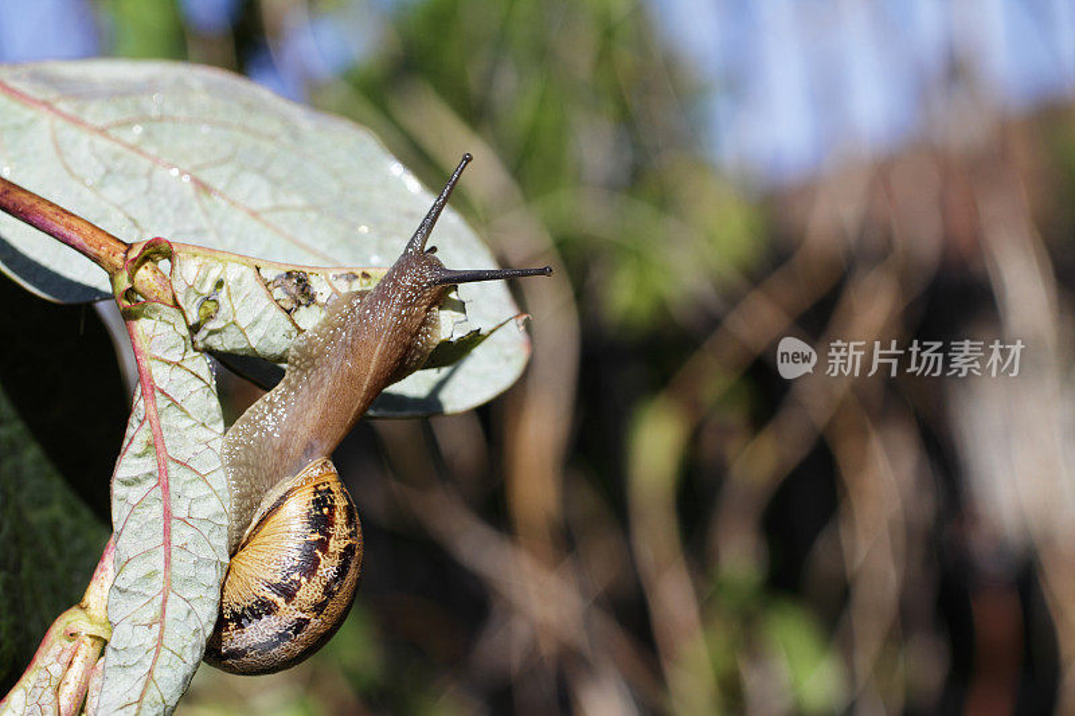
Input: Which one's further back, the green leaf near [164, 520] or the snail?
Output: snail
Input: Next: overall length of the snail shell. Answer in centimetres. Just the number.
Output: 2.9
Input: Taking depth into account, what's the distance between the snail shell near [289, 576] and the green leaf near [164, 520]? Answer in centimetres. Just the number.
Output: 2.5
